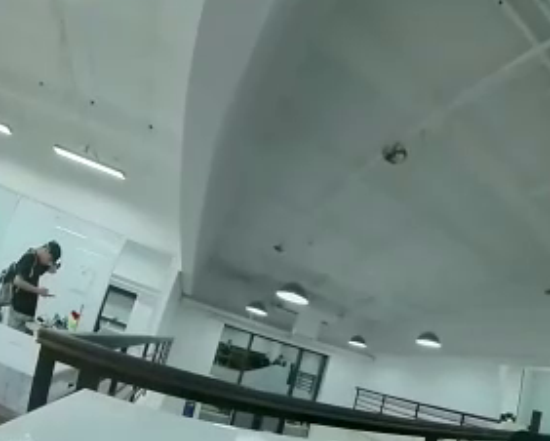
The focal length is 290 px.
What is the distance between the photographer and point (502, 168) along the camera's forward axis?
2.27 m

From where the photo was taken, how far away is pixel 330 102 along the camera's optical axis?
8.897 ft

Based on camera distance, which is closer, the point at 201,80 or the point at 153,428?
the point at 153,428

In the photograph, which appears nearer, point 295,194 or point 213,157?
point 213,157

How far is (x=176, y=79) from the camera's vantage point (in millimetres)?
3305

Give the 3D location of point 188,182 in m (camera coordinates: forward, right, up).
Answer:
(2.309, -0.627, 0.283)

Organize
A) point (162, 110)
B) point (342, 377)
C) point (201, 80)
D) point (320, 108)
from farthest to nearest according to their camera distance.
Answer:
point (342, 377) > point (162, 110) > point (320, 108) > point (201, 80)

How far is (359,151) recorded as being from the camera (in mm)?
2978

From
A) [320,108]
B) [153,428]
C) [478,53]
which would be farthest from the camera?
[320,108]

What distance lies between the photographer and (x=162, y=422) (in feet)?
1.08

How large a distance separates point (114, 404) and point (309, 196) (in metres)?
3.61

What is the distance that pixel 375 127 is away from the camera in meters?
2.70

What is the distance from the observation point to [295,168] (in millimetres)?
3567

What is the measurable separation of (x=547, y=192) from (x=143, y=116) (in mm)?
4633

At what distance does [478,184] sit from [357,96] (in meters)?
1.44

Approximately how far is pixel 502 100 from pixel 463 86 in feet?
1.05

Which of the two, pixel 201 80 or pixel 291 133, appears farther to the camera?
pixel 291 133

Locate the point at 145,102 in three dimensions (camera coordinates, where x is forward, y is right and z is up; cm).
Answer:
(372.6, -156.8, 143.0)

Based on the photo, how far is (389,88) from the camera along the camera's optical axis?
7.682ft

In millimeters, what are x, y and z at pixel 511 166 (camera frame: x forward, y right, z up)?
(2202, 2063, 653)

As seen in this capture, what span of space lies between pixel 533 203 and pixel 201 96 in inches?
119.09

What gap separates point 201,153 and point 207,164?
10.8cm

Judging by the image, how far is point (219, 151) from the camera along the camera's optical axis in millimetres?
2034
